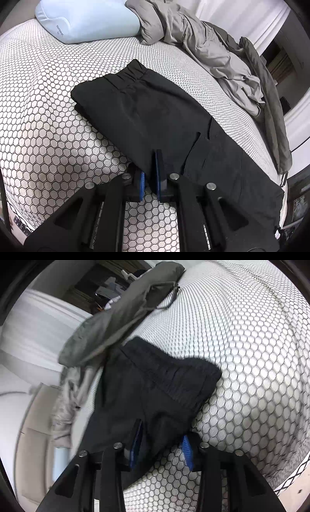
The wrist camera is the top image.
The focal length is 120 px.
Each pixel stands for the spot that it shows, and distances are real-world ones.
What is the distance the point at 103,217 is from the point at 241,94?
0.701 metres

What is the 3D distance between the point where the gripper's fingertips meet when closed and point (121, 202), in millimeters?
74

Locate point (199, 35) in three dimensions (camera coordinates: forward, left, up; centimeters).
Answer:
(47.9, -25.9, 49.1)

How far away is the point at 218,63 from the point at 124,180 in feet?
2.184

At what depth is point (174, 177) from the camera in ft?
0.279

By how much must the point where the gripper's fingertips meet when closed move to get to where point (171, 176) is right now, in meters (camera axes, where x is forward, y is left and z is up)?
(-0.043, -0.016, -0.005)

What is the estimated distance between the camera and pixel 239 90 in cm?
48.9

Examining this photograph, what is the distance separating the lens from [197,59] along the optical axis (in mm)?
537

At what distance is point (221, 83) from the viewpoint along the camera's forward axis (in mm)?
538

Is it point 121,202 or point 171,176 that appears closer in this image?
point 121,202

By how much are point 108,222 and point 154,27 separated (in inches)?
24.01

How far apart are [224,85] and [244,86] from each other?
121 millimetres

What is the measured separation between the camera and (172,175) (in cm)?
8.8

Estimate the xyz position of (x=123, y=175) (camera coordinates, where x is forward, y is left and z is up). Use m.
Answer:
(0.087, 0.022, -0.039)

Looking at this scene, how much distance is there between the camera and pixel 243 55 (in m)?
0.627

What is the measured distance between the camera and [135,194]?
0.072 meters

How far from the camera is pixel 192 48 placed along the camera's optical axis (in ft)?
1.685

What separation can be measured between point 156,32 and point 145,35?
5.5 cm

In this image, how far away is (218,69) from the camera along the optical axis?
0.511 metres

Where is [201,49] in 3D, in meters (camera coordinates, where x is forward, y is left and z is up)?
(0.497, -0.258, 0.397)

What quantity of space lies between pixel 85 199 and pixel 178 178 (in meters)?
0.069
